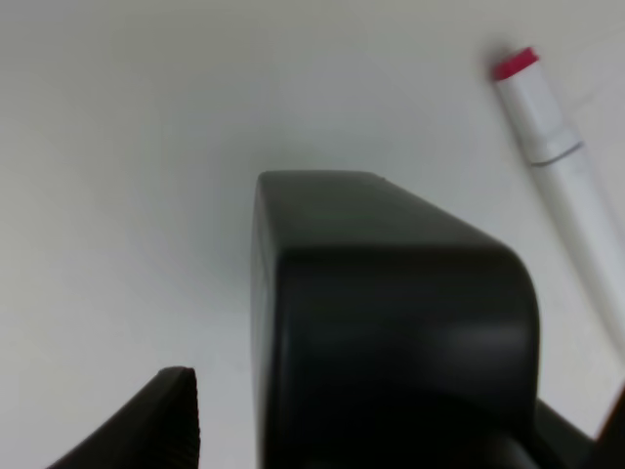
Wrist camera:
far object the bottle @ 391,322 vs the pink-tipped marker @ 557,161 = the pink-tipped marker
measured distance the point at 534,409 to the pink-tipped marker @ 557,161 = 13.3 cm
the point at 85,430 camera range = 21.4 cm
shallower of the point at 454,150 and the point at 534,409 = the point at 534,409
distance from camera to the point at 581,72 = 20.6 cm
